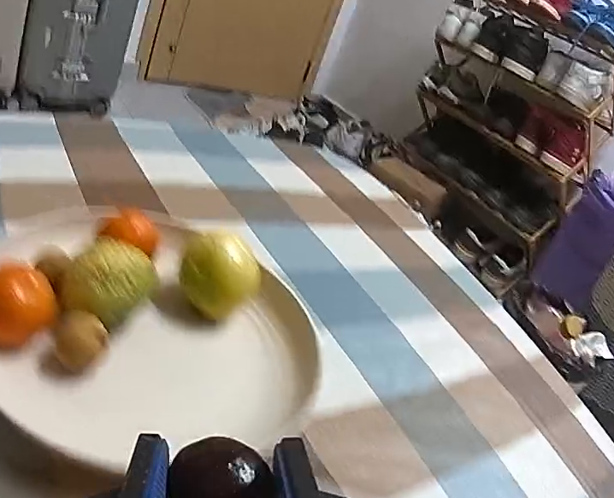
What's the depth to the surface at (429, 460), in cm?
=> 29.0 cm
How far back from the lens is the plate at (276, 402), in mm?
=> 273 mm
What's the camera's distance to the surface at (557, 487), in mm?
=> 314 mm
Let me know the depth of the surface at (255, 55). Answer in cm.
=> 248.1 cm
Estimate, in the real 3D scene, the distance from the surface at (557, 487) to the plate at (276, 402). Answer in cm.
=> 21.7 cm
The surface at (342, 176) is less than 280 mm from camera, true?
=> no
